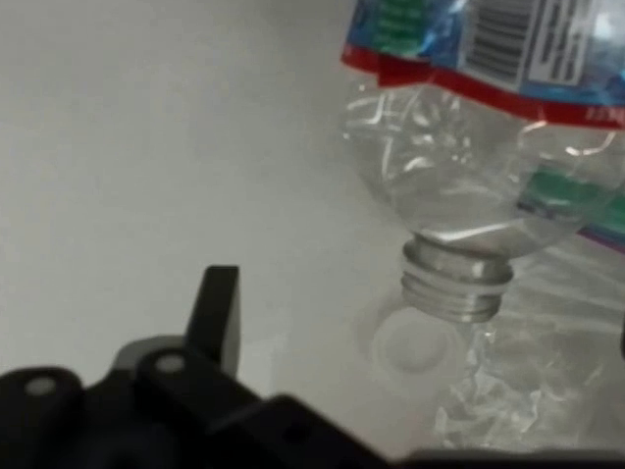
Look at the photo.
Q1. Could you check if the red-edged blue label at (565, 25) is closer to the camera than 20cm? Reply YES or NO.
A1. YES

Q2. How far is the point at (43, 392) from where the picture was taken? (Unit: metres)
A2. 0.105m

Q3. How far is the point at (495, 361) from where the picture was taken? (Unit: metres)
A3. 0.229m

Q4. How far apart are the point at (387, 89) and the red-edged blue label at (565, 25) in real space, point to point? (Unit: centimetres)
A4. 4.2cm

